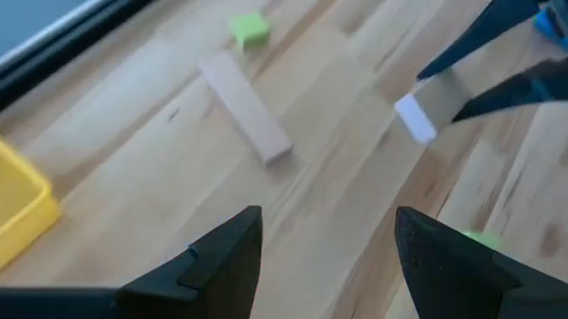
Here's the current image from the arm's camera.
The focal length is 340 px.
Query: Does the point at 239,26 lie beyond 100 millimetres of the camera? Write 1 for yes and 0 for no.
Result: 1
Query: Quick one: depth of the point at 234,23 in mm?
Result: 360
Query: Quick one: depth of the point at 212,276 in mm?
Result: 63
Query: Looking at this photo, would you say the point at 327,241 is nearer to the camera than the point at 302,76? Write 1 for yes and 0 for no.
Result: 1
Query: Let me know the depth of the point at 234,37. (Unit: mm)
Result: 367
